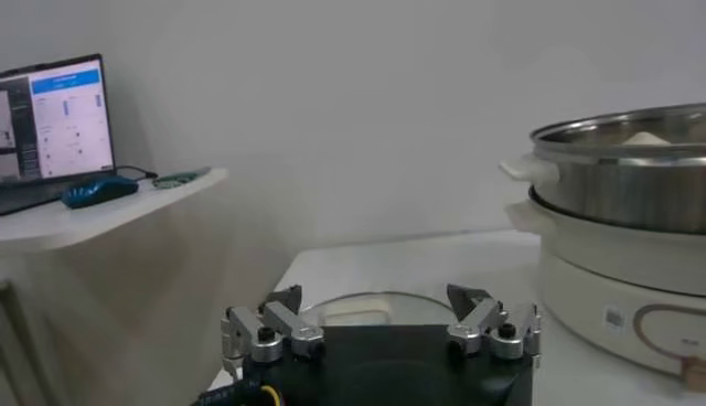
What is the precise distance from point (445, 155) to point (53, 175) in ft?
2.579

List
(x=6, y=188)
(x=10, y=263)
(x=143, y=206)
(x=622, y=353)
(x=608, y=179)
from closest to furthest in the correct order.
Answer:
(x=608, y=179)
(x=622, y=353)
(x=143, y=206)
(x=6, y=188)
(x=10, y=263)

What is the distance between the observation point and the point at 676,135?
18.26 inches

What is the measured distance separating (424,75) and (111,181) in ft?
1.770

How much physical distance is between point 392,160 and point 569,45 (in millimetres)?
371

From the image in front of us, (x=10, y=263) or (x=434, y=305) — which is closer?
(x=434, y=305)

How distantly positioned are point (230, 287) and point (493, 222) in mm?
616

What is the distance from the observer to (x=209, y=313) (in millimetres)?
889

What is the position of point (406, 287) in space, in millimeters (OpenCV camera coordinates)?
(79, 128, 574)

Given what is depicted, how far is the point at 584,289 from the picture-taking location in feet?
1.228

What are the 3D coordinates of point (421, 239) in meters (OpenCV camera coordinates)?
(0.135, 0.069, 0.748)

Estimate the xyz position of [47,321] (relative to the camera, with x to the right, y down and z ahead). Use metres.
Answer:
(-0.823, 0.307, 0.956)

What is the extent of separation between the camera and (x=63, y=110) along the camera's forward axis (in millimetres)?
711

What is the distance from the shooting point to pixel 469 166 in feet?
2.343

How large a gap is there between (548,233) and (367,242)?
1.431 feet

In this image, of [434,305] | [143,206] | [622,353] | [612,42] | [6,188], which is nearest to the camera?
[622,353]

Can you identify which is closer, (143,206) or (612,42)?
(143,206)

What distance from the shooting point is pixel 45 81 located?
0.714m

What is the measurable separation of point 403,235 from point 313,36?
43.1 cm

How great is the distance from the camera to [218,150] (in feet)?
2.522

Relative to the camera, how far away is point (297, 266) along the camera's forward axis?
2.351 feet

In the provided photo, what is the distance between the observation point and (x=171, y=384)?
973mm

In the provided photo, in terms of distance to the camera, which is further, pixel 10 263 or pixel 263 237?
pixel 10 263
